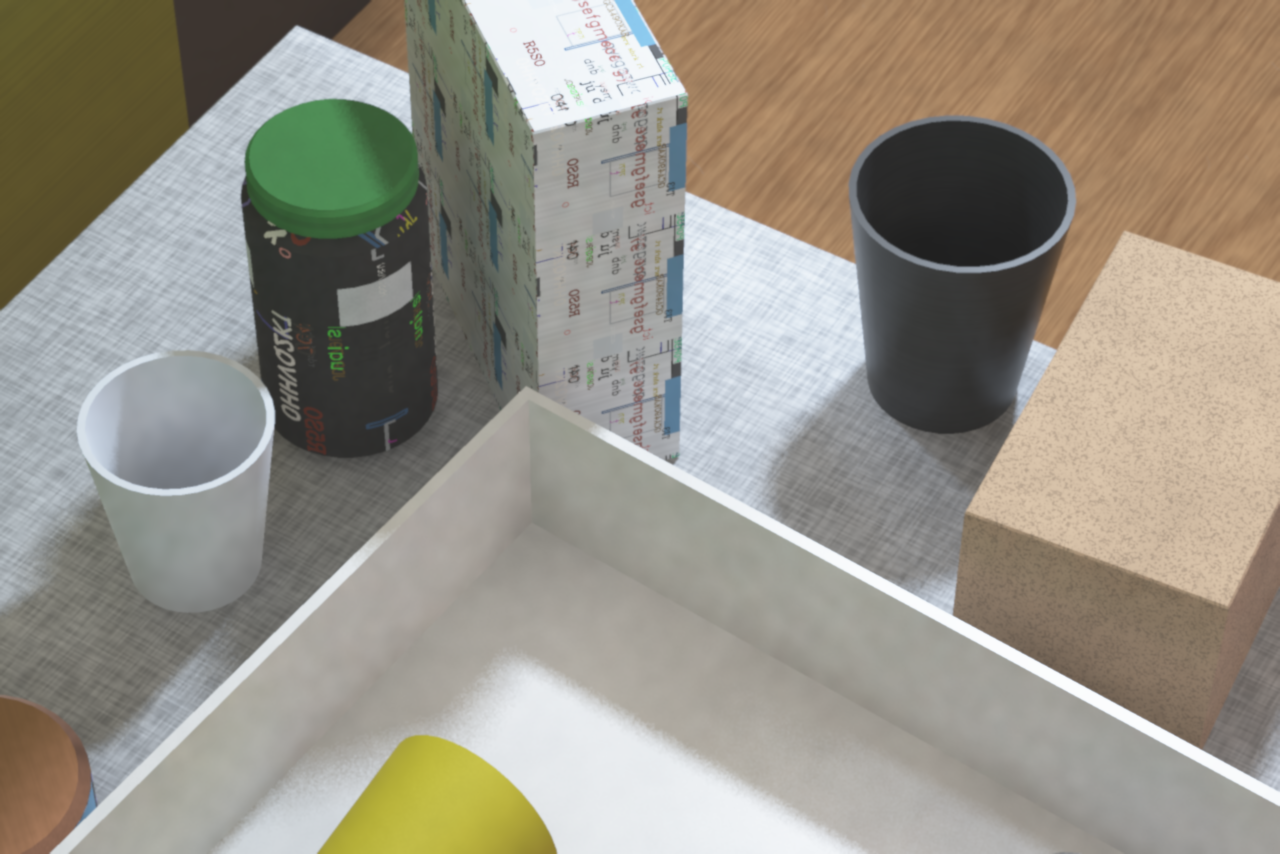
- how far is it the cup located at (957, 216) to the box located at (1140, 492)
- Roughly 0.19 metres
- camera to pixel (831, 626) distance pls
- Roughly 1.26 metres
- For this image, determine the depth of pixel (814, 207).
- Roughly 2.79 metres
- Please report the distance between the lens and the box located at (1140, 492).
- Roughly 1.23 metres
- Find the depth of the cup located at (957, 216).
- Roughly 1.38 metres
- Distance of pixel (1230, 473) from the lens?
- Roughly 1.24 metres
